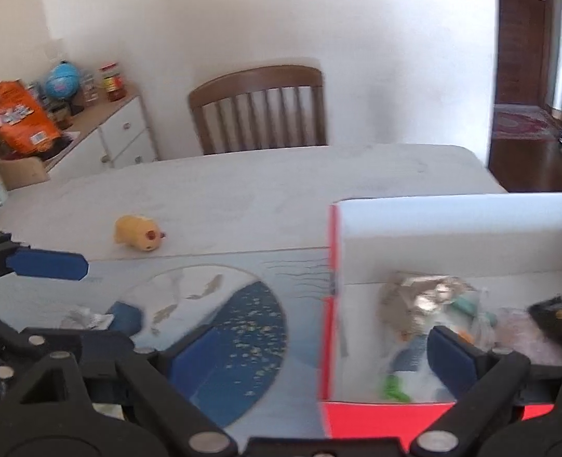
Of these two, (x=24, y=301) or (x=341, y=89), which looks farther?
(x=341, y=89)

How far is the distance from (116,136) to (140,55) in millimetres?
328

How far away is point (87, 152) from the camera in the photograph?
1038mm

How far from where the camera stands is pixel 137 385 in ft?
0.243

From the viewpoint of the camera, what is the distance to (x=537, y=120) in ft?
7.848

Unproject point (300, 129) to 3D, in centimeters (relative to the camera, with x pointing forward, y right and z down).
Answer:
(131.8, 6.6, -34.3)

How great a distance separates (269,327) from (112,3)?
132.1 cm

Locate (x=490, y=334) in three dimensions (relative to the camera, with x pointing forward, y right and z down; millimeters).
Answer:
(316, 195, 100)

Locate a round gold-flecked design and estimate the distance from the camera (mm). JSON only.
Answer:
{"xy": [240, 327], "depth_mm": 403}

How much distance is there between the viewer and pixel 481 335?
0.318 meters

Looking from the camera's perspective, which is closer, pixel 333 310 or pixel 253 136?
pixel 333 310

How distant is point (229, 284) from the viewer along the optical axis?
459 millimetres

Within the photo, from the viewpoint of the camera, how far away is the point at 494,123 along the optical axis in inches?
94.68

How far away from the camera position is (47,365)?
7.6 centimetres

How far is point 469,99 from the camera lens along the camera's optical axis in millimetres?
1199

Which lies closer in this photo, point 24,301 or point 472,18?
point 24,301

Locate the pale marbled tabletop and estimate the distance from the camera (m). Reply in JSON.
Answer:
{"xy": [256, 177], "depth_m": 0.658}

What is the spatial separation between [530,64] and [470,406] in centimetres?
330.1

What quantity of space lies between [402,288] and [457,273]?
108 millimetres
